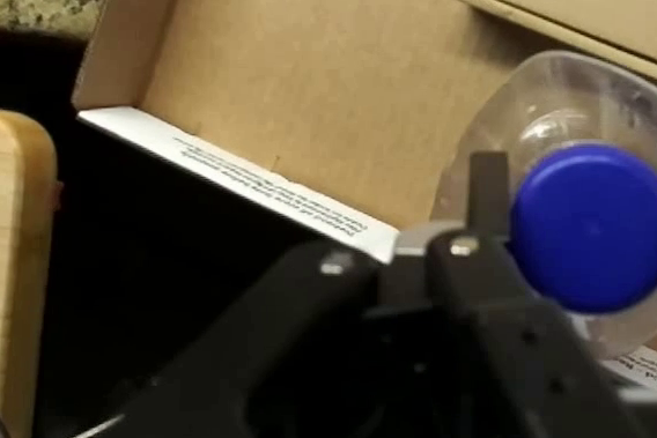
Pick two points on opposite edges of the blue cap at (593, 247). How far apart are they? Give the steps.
Real size ≈ 3.0 cm
Edges: (593, 143), (593, 313)
Size in pixels = 313 − 143 = 170 px
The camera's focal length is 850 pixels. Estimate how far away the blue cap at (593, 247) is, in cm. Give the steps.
Depth = focal length × real size ÷ size in pixels = 850 × 3.0 ÷ 170 = 15.0 cm
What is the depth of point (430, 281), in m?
0.12
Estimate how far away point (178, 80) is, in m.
0.41
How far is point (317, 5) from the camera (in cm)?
38.4
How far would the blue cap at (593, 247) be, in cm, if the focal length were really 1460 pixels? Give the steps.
Depth = focal length × real size ÷ size in pixels = 1460 × 3.0 ÷ 170 = 25.8 cm
